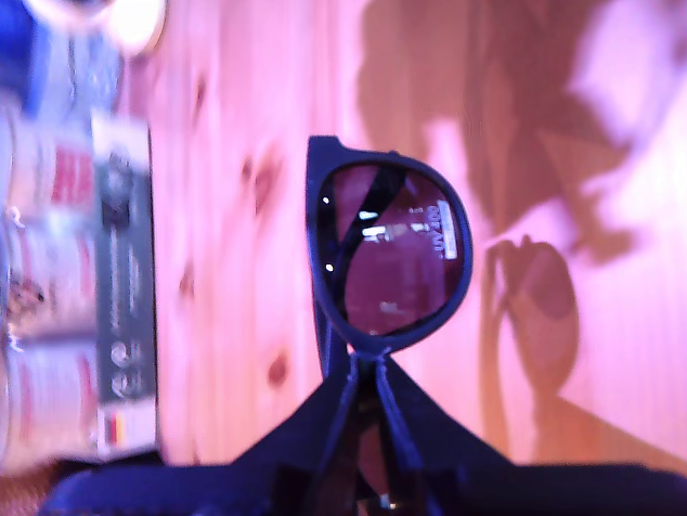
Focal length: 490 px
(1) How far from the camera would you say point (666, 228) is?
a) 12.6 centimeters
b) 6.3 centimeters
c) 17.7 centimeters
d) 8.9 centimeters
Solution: c) 17.7 centimeters
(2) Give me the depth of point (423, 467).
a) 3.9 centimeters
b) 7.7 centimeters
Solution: b) 7.7 centimeters
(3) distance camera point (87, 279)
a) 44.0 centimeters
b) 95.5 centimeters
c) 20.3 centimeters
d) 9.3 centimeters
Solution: a) 44.0 centimeters
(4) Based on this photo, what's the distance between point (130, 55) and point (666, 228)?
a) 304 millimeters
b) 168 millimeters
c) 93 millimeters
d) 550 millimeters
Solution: d) 550 millimeters
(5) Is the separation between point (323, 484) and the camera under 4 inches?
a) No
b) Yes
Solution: b) Yes
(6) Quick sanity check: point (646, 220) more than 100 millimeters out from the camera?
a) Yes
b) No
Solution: a) Yes
